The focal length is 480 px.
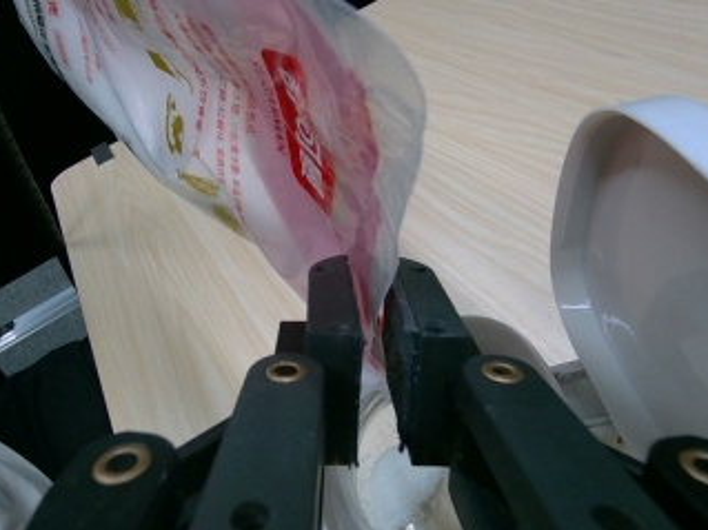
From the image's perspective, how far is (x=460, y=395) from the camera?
0.237 ft

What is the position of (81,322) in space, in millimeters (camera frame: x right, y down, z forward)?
(-708, 150, 1206)

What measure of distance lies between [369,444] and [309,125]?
0.184m

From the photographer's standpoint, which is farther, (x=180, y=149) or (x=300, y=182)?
(x=180, y=149)

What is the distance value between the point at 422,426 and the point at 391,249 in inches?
1.31

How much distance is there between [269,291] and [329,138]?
24.4 cm

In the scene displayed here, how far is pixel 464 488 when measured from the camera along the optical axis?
0.076m

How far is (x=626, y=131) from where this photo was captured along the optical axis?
10.7cm

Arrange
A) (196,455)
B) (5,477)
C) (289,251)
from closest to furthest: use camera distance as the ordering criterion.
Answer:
(196,455) → (289,251) → (5,477)

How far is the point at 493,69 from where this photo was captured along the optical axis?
44.9 centimetres

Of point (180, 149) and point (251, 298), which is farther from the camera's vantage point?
point (251, 298)

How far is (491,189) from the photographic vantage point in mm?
346

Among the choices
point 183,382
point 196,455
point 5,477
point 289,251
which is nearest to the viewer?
point 196,455

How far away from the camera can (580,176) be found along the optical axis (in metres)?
0.125

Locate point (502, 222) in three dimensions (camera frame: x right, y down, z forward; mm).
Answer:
(97, -28, 323)

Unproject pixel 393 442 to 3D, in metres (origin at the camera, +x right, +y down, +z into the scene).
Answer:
(0.019, 0.087, 0.237)

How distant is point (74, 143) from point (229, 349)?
990mm

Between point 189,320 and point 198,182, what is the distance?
0.662ft

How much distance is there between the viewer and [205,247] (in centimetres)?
37.7

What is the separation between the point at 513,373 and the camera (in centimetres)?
7.2

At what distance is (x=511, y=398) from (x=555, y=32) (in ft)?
1.633

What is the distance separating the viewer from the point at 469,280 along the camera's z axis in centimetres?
29.9

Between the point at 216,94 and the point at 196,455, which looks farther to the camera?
the point at 216,94
